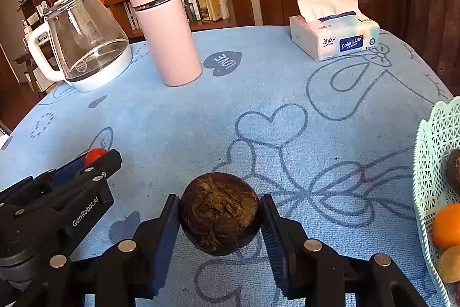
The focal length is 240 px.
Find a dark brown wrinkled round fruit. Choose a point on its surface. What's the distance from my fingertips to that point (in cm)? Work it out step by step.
Where the fingertips would meet: at (220, 207), depth ~ 12.9 cm
Dark brown wrinkled round fruit: at (219, 213), depth ~ 10.4 cm
Ahead = object depth - fingertip depth = 10.4 - 12.9 = -2.5 cm
Right of the fingertips ~ 0.0 cm
Down from the fingertips ~ -0.4 cm
Distance = sqrt(ahead**2 + right**2 + down**2) = sqrt((-2.5)**2 + 0.0**2 + (-0.4)**2) = 2.5 cm
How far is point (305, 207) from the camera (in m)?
0.171
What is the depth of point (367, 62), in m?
0.282
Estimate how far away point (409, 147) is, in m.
0.179
